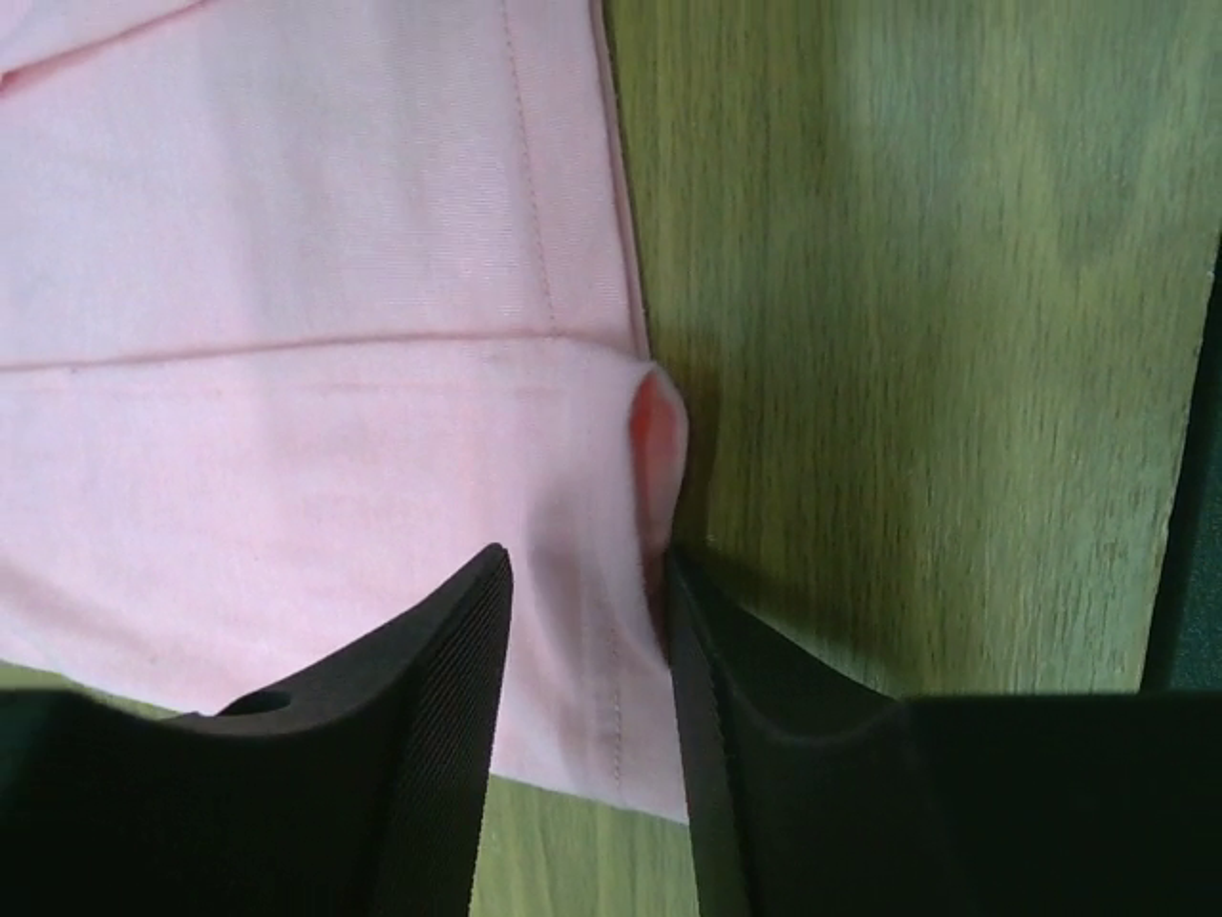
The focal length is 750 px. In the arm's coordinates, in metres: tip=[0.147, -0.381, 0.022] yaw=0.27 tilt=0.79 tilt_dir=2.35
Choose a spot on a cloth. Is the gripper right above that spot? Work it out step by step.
Cloth: at (325, 352)
Spot straight below the gripper: (602, 541)
Error right in the picture ≈ -0.077 m
Error up in the picture ≈ 0.037 m
Picture right, in the arm's axes = (cos(yaw), sin(yaw)) = (cos(0.27), sin(0.27)) = (0.964, 0.267)
Picture up, in the arm's axes = (-sin(yaw), cos(yaw)) = (-0.267, 0.964)
Move = error right * picture right + error up * picture up = -0.077 * (0.964, 0.267) + 0.037 * (-0.267, 0.964) = (-0.084, 0.015) m
Goal = tip + move = (0.147, -0.381) + (-0.084, 0.015) = (0.063, -0.366) m
Length of the move = sqrt((-0.084)^2 + 0.015^2) = 0.085 m
Lined up (within 0.02 m)? 0.085 >= 0.02, so no
